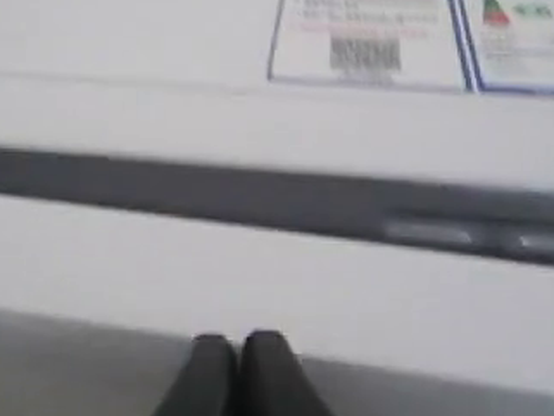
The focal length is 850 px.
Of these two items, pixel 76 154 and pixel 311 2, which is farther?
pixel 311 2

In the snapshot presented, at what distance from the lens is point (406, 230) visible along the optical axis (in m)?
0.16

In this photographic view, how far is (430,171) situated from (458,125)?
0.74 inches

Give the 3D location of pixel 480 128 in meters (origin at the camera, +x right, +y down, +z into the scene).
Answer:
(0.041, -0.016, 0.171)

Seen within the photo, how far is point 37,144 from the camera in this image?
0.538ft

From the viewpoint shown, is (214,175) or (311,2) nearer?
(214,175)

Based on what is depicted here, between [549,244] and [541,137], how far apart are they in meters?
0.02

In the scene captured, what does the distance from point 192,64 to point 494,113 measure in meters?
0.07

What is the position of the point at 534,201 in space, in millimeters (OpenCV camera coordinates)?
(46, -1, 156)

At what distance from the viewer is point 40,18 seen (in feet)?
0.69

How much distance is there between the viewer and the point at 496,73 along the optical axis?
0.621 feet

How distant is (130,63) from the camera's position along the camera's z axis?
191mm

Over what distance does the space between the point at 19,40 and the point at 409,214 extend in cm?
10.3

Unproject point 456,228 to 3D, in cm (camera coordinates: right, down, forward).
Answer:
(3.3, 0.4, 16.0)

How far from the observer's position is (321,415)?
0.09 meters

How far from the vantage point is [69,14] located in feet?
0.69

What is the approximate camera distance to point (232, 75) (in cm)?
18.7

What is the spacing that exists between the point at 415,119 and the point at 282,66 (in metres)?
0.04

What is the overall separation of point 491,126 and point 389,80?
2.6cm

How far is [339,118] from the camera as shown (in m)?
0.17
